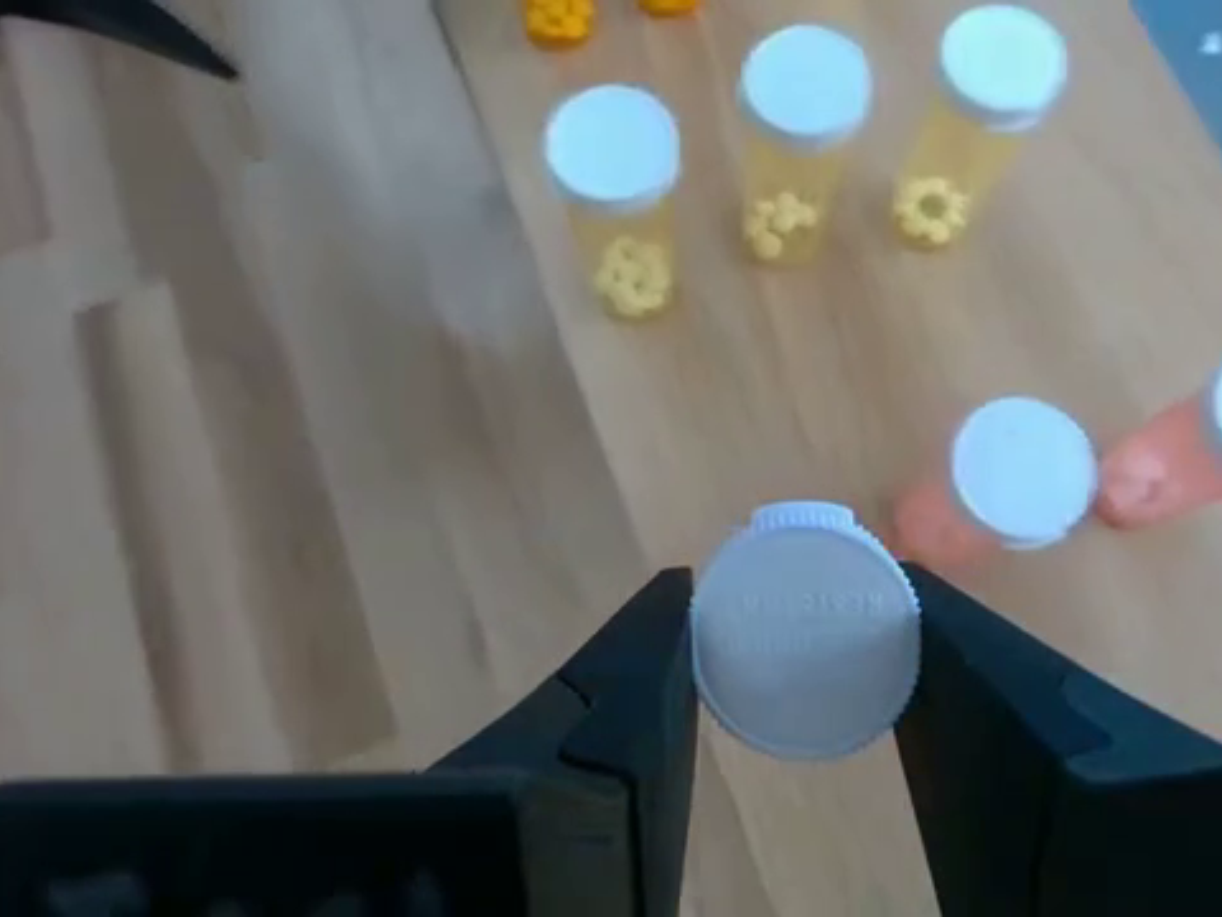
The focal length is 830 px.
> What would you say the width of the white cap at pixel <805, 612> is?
2.4 cm
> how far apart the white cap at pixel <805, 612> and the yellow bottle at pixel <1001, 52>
14.0 cm
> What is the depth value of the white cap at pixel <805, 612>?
8.9 cm
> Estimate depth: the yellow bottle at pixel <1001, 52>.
17.1 cm
